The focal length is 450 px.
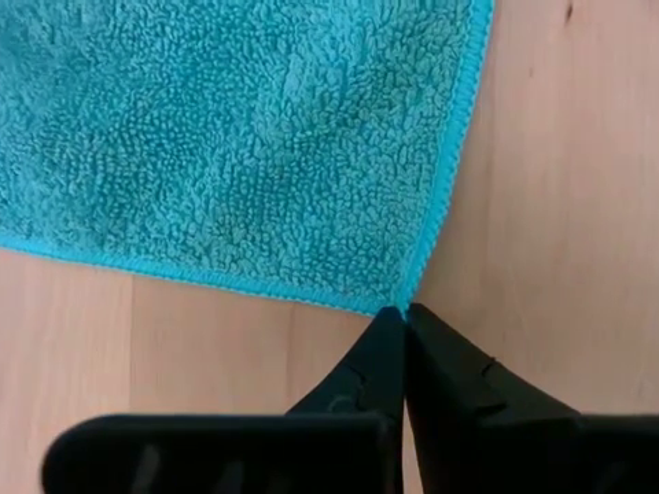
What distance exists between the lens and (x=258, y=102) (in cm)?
11.4

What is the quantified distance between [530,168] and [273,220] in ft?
0.212

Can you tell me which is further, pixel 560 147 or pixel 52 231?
pixel 52 231

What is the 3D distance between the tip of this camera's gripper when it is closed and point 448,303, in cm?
1.5

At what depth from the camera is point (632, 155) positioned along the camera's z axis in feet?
0.326

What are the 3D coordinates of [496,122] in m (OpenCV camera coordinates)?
(0.040, -0.030, 0.105)

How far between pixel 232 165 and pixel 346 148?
1.17 inches

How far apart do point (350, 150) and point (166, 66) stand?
0.174 ft

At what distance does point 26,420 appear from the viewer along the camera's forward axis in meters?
0.135

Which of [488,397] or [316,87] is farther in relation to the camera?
[316,87]

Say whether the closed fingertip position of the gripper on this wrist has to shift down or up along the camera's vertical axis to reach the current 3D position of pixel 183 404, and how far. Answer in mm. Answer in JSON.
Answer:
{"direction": "down", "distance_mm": 23}

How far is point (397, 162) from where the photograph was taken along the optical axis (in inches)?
4.29

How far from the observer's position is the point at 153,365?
0.126 meters

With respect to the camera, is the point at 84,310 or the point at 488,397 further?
the point at 84,310

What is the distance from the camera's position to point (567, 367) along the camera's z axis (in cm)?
10.6

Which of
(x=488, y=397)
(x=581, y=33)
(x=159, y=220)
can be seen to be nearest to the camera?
(x=488, y=397)

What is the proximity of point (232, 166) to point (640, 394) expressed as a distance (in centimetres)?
11.6

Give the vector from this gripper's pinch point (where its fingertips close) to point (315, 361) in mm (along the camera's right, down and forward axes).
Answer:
(-20, 10, 8)

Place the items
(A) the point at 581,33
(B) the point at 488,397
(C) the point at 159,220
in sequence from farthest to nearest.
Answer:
(C) the point at 159,220
(A) the point at 581,33
(B) the point at 488,397

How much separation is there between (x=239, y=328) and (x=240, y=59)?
7.0 centimetres

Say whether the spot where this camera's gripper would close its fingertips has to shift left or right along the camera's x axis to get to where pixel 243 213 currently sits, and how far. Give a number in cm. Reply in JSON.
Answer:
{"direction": "left", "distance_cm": 3.8}

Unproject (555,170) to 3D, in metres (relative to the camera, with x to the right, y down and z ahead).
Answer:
(0.054, -0.018, 0.103)

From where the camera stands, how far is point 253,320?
0.119 metres

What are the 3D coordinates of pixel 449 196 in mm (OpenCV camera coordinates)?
(29, -12, 107)

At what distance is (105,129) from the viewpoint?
12.1 cm

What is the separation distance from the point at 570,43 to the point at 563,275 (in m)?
0.055

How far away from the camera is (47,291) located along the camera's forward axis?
0.131m
